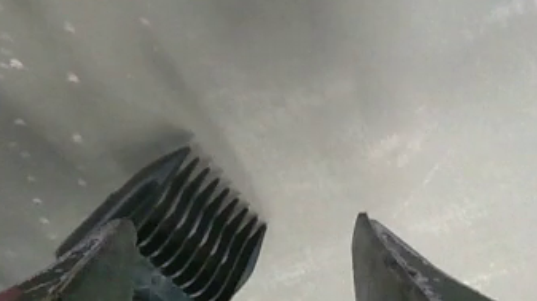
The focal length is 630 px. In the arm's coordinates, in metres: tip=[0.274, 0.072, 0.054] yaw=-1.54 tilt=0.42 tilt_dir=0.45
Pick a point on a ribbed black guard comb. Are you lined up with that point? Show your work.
Ribbed black guard comb: pixel (198, 214)
Spot straight below the gripper: (271, 146)
Error right in the image: about -0.019 m
Error up in the image: about -0.016 m
Image right, in the arm's axes = (cos(yaw), sin(yaw)) = (cos(-1.54), sin(-1.54)) = (0.031, -1.000)
Image up, in the arm's axes = (-sin(yaw), cos(yaw)) = (1.000, 0.031)
Move = error right * image right + error up * image up = -0.019 * (0.031, -1.000) + (-0.016) * (1.000, 0.031) = (-0.017, 0.019) m
New position = tip + move = (0.274, 0.072) + (-0.017, 0.019) = (0.257, 0.091) m
Distance to move = sqrt((-0.017)^2 + 0.019^2) = 0.025 m
Lined up (within 0.02 m)? 0.025 >= 0.02, so no
